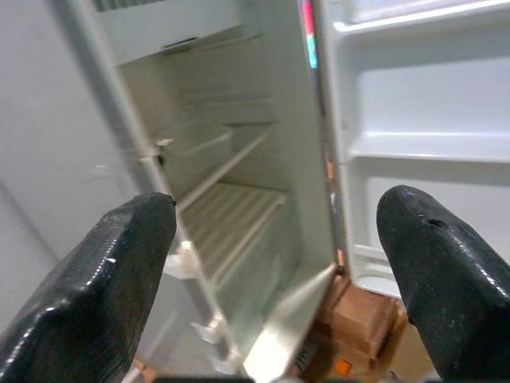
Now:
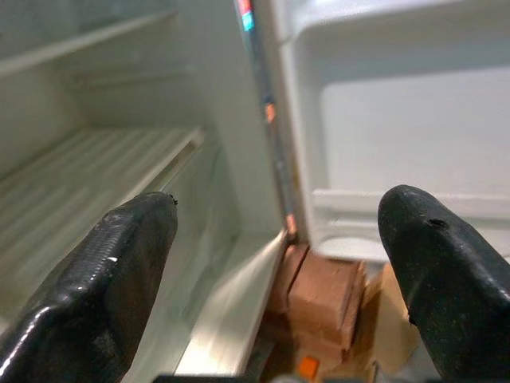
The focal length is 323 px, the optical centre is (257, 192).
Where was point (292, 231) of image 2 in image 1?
[341, 264]
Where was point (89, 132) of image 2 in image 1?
[212, 184]
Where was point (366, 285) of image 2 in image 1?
[399, 314]
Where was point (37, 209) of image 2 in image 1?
[193, 239]
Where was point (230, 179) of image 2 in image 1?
[299, 223]
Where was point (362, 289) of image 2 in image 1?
[394, 316]
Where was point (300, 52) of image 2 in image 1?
[351, 169]
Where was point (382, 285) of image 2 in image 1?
hidden
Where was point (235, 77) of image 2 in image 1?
[311, 164]
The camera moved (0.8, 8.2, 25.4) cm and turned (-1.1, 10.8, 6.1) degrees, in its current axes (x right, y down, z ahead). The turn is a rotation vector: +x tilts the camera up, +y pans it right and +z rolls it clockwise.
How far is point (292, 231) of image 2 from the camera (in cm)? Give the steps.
Same point in image 1: (341, 264)
Lens distortion: small
Corrected for the turn = (341, 264) rotated by (1.1, -10.8, -6.1) degrees = (285, 250)
Parallax in y = 250 - 231 = 19 px
Pixels from centre = 250 - 192 = 58 px
Depth = (focal length * move down - pixels from centre * move ahead) / parallax = (323 * 8.2 - 58 * 25.4) / 19 = (2648.6 - 1473.2) / 19 = 1175.4 / 19 = 61.9 cm
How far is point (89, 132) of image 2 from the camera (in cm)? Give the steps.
Same point in image 1: (212, 184)
Lens distortion: small
Corrected for the turn = (212, 184) rotated by (1.1, -10.8, -6.1) degrees = (147, 186)
Parallax in x = 147 - 89 = 58 px
Pixels from centre = 147 - 257 = -110 px
Depth = (focal length * move right - pixels from centre * move ahead) / parallax = (323 * 0.8 - (-110) * 25.4) / 58 = (258.4 - (-2794)) / 58 = 3052.4 / 58 = 52.6 cm
